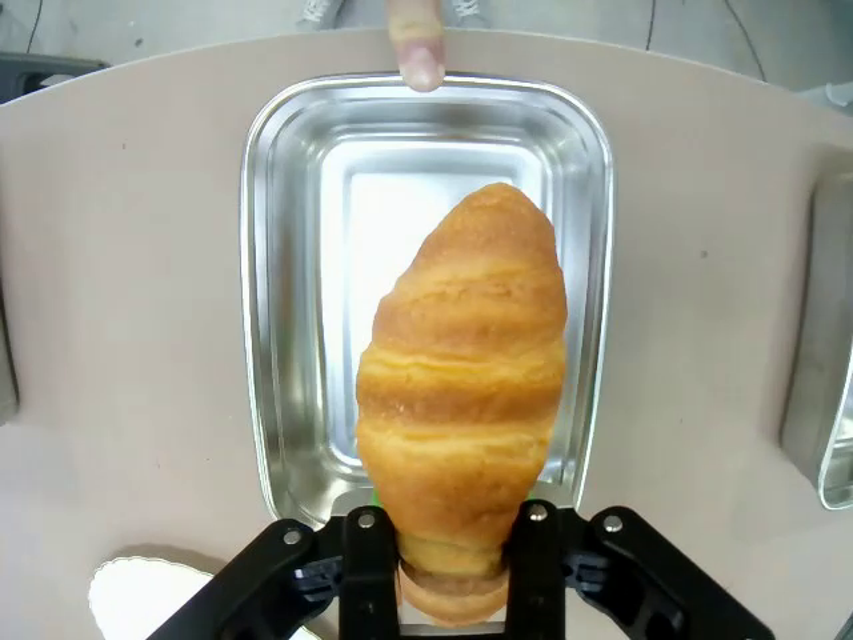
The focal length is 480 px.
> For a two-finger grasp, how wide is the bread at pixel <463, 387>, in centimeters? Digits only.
4.9
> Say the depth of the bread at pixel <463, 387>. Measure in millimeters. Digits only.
105
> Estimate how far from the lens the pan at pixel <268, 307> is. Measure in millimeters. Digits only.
172
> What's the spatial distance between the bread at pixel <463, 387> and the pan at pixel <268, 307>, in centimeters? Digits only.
9.7
